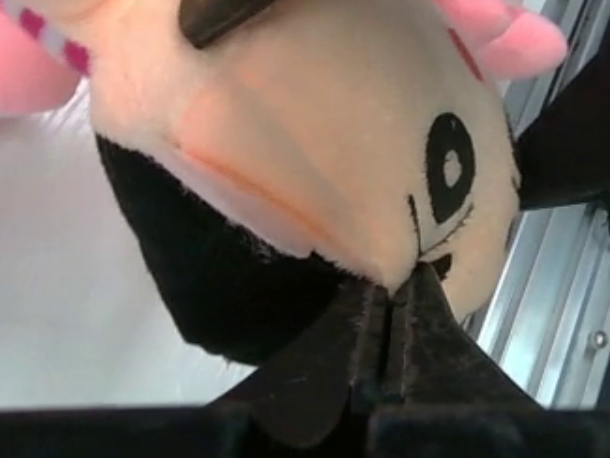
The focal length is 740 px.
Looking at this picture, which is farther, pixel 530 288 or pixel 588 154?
pixel 530 288

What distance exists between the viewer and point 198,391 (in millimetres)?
337

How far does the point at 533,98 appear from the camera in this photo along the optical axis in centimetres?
43.8

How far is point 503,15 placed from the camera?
1.103 feet

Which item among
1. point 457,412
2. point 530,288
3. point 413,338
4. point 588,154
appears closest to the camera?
point 457,412

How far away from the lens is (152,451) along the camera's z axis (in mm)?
35

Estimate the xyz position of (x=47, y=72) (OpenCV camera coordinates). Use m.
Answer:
(-0.089, -0.055, 0.271)

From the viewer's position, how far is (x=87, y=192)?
33.5 centimetres

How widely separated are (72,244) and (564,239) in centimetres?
27.1

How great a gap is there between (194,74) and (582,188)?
0.093 m

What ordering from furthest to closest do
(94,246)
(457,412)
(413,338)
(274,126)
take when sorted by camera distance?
(94,246) → (274,126) → (413,338) → (457,412)

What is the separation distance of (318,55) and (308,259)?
3.6cm

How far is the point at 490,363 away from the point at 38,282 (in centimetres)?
26.6

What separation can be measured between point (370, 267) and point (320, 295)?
15mm

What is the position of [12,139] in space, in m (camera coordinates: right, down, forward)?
(-0.120, -0.038, 0.327)

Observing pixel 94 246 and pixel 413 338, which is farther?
pixel 94 246

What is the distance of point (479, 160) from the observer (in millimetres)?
150

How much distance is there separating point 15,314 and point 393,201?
0.230m

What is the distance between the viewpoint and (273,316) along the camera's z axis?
14.3 centimetres

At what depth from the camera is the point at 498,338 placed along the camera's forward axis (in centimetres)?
40.0

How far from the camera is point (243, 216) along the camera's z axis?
0.432 ft

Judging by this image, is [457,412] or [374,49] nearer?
[457,412]

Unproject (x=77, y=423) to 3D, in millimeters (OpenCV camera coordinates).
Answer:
(-10, 9, 36)
